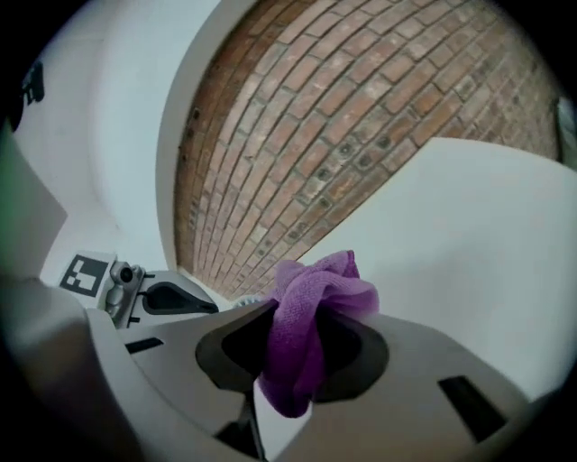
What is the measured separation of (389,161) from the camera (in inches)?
12.12

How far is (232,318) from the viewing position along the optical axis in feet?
0.226

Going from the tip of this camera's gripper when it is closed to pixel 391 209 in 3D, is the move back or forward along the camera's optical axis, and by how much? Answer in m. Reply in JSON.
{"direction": "forward", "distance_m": 0.165}

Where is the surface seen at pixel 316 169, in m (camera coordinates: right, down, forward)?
(0.074, -0.190, 0.380)

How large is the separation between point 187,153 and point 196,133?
0.105m

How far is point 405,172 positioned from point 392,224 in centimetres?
16.9

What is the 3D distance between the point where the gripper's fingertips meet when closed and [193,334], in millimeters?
73

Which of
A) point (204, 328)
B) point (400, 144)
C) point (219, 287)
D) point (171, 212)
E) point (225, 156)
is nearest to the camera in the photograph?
point (204, 328)

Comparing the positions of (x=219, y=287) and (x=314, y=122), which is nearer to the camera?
(x=314, y=122)

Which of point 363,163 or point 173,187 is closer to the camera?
point 363,163

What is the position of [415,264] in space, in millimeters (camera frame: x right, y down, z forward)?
(190, 49, 164)

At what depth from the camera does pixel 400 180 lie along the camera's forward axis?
0.287m

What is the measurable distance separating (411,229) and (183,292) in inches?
14.33

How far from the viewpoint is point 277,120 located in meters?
0.326

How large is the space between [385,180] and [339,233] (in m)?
0.215

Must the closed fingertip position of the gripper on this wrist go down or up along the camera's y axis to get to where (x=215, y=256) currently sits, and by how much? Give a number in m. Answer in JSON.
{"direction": "down", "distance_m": 0.096}

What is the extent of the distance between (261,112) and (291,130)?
0.362 ft

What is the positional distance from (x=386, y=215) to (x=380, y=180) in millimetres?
134

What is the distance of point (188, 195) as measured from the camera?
1.845 ft

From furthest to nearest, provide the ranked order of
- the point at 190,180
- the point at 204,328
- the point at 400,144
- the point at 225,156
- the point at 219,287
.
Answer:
1. the point at 219,287
2. the point at 190,180
3. the point at 225,156
4. the point at 400,144
5. the point at 204,328

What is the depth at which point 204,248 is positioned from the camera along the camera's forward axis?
2.509 feet

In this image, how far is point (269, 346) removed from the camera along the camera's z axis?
0.085 meters

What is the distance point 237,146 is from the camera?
394 millimetres

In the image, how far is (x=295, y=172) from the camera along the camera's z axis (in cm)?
40.2

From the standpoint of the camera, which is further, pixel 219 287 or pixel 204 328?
pixel 219 287

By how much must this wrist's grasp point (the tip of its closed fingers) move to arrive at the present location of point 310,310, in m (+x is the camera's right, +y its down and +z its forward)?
(0.019, -0.003, -0.028)

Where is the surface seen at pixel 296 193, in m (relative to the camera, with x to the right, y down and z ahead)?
(0.014, -0.130, 0.439)
